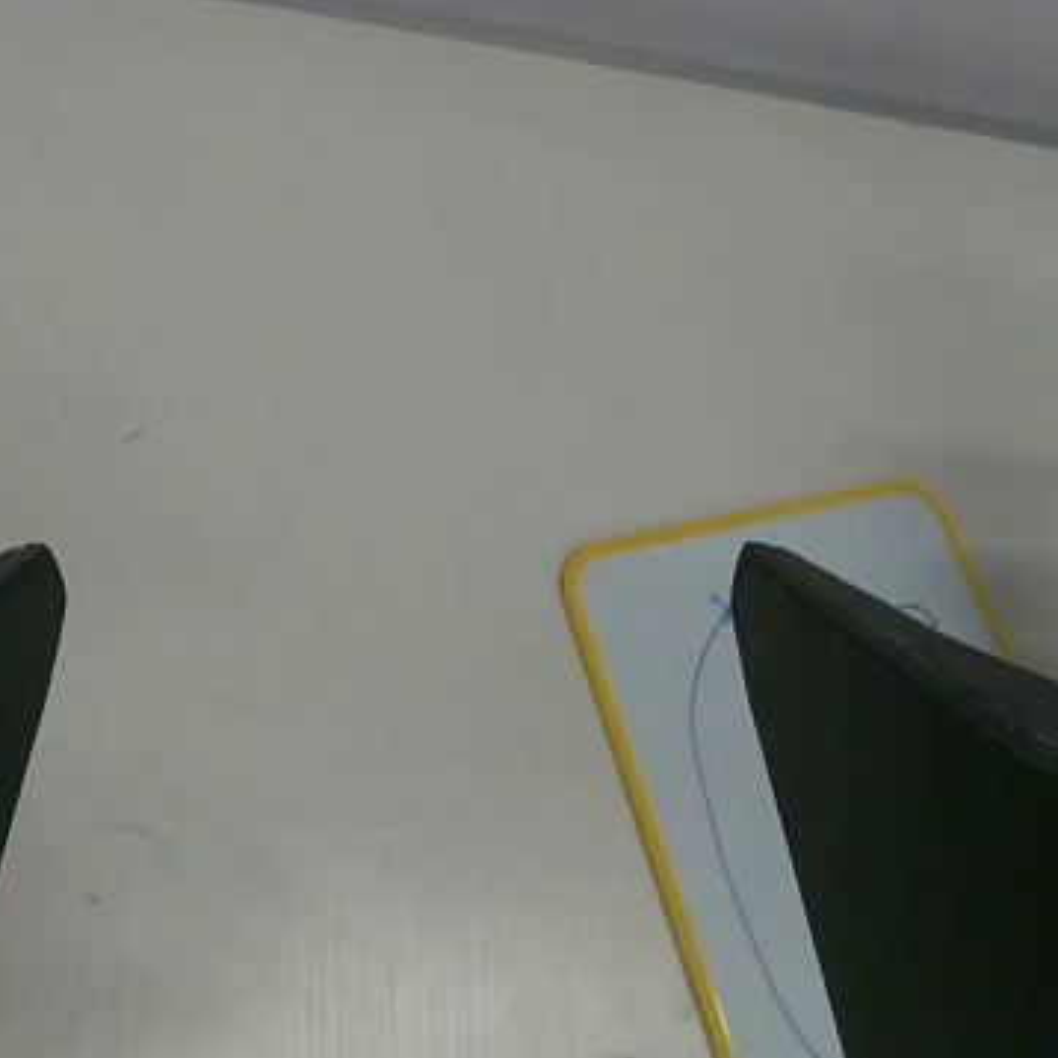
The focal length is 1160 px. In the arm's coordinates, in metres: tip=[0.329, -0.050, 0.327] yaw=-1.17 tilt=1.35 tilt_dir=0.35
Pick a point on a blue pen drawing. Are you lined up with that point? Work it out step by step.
Blue pen drawing: pixel (769, 979)
Where the gripper would land if lowered straight down: (214, 857)
Offset right in the picture ≈ 0.221 m
Offset up in the picture ≈ -0.040 m
Picture right, in the arm's axes = (cos(yaw), sin(yaw)) = (cos(-1.17), sin(-1.17)) = (0.390, -0.921)
Picture up, in the arm's axes = (-sin(yaw), cos(yaw)) = (0.921, 0.390)
Move = offset right * picture right + offset up * picture up = 0.221 * (0.390, -0.921) + (-0.040) * (0.921, 0.390) = (0.049, -0.219) m
Target = tip + move = (0.329, -0.050) + (0.049, -0.219) = (0.378, -0.269) m
Length of the move = sqrt(0.049^2 + (-0.219)^2) = 0.224 m
Lined up (within 0.02 m)? 0.224 >= 0.02, so no
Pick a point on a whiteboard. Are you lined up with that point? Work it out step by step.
Whiteboard: pixel (651, 613)
Where the gripper would land if lowered straight down: (214, 857)
Offset right in the picture ≈ 0.185 m
Offset up in the picture ≈ 0.108 m
Picture right, in the arm's axes = (cos(yaw), sin(yaw)) = (cos(-1.17), sin(-1.17)) = (0.390, -0.921)
Picture up, in the arm's axes = (-sin(yaw), cos(yaw)) = (0.921, 0.390)
Move = offset right * picture right + offset up * picture up = 0.185 * (0.390, -0.921) + 0.108 * (0.921, 0.390) = (0.172, -0.128) m
Target = tip + move = (0.329, -0.050) + (0.172, -0.128) = (0.501, -0.178) m
Length of the move = sqrt(0.172^2 + (-0.128)^2) = 0.214 m
Lined up (within 0.02 m)? 0.214 >= 0.02, so no
